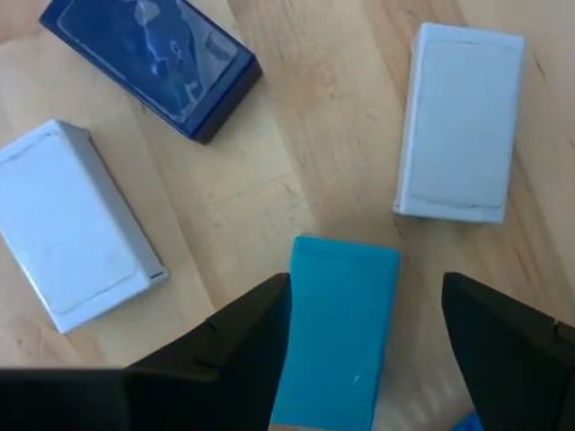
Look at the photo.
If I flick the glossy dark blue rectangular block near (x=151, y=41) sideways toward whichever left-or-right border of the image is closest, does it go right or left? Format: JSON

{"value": "left"}

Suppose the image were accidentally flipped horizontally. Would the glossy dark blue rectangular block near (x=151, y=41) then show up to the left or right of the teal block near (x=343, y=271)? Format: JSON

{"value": "right"}

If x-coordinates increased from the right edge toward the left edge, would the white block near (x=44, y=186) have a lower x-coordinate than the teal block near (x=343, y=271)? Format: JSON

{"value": "no"}

